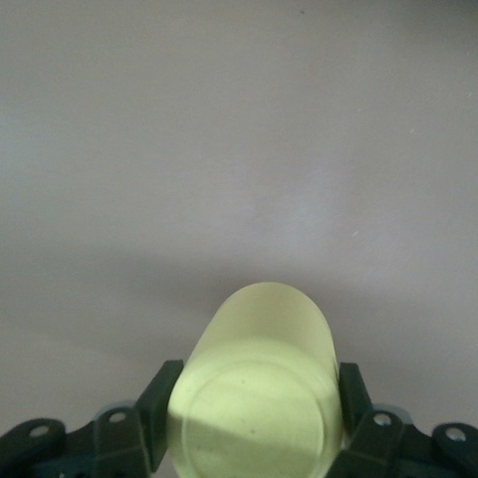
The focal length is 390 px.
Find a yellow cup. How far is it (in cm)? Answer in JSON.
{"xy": [254, 412], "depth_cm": 11.8}
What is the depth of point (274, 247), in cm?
29.9
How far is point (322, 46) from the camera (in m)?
0.30
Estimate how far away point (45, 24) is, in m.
0.30
